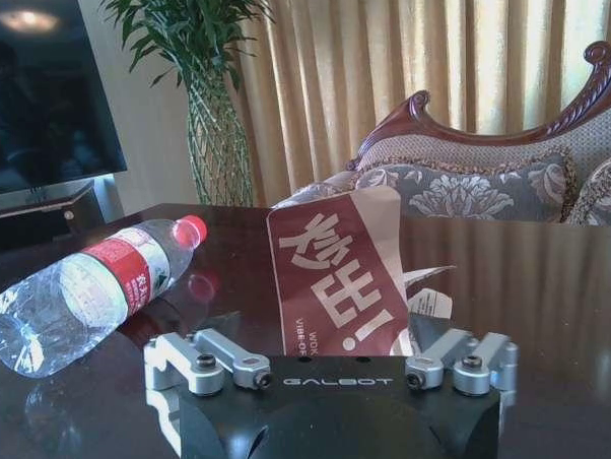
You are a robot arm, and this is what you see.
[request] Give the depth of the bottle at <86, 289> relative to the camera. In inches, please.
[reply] Roughly 10.7 inches.
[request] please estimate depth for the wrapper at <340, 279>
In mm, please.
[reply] Roughly 212 millimetres.
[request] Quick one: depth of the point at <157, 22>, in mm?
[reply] Roughly 1785 millimetres.
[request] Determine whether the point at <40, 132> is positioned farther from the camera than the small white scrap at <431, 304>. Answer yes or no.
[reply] Yes.
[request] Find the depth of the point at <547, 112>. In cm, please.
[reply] Roughly 177.8 centimetres.
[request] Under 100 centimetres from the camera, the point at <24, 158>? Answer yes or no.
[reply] No.
